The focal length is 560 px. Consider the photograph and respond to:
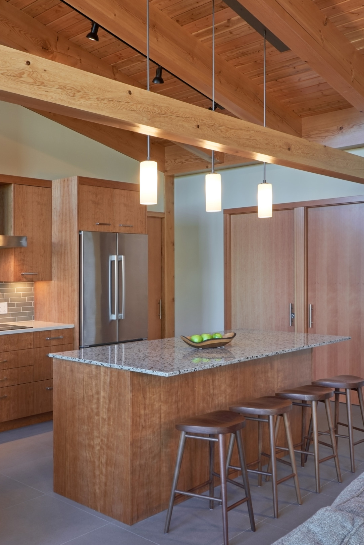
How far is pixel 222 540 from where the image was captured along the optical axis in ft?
10.1

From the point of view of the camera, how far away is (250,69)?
5.43m

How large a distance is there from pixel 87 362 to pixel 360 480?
189 centimetres

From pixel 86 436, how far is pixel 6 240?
2370mm

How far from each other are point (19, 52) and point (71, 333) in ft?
11.1

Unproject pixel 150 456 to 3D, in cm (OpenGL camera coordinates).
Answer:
(-19, -109, -331)

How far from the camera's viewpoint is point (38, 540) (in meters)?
2.99

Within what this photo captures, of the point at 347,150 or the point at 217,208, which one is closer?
the point at 217,208

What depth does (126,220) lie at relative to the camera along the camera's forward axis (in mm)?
6090

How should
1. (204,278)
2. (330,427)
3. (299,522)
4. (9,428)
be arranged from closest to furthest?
(299,522) → (330,427) → (9,428) → (204,278)

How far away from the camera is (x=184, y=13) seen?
14.9 feet

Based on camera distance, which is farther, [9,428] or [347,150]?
[347,150]

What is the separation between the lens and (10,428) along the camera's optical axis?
16.8ft

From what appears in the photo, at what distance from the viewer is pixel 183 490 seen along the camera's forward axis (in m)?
3.60

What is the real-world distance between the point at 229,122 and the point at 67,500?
2.65 m

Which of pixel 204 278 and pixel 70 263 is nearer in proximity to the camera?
pixel 70 263

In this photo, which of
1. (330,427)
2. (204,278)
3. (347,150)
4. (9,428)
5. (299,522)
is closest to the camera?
(299,522)

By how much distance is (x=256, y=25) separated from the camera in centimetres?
444

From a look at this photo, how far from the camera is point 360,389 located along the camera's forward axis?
4419 millimetres

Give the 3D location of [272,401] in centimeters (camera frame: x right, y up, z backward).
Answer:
(58, -83, -367)

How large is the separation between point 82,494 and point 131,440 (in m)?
0.61

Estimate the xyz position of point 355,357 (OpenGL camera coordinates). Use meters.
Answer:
(1.87, -0.92, -6.26)

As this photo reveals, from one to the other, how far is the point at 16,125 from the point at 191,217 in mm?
2783
